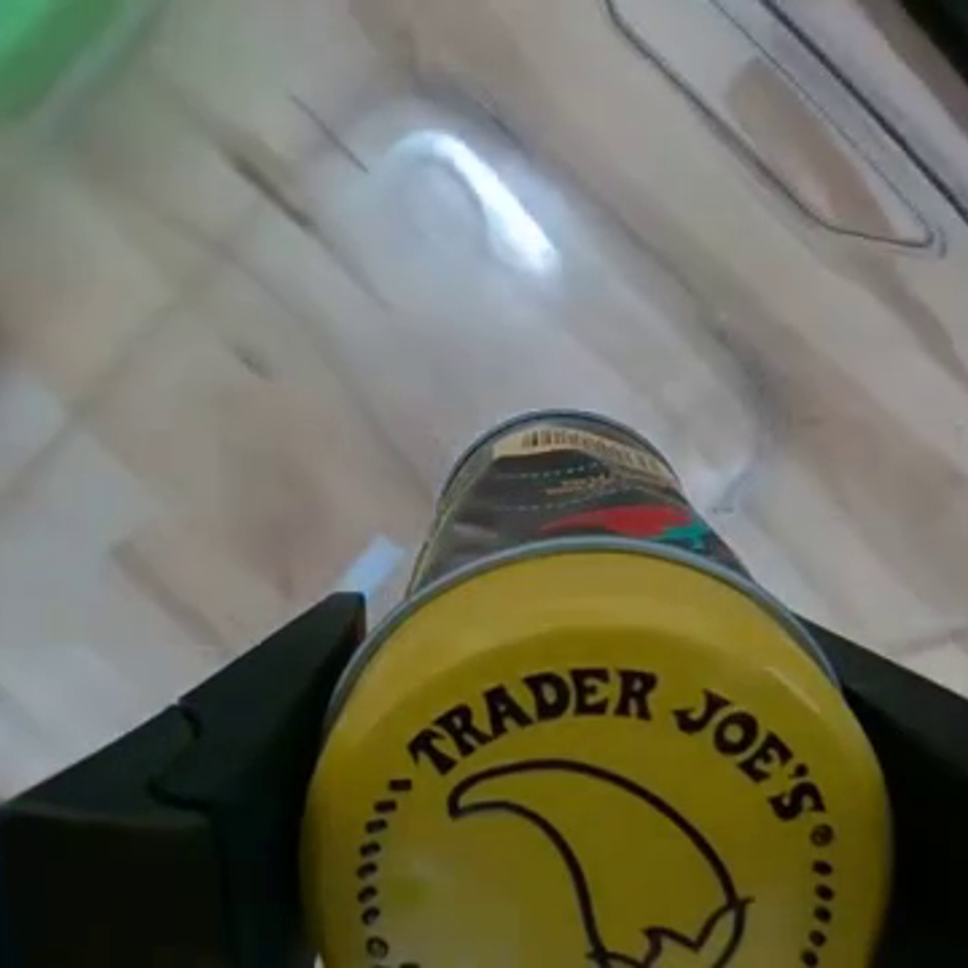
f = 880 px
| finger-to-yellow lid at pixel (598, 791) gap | 43 millimeters |
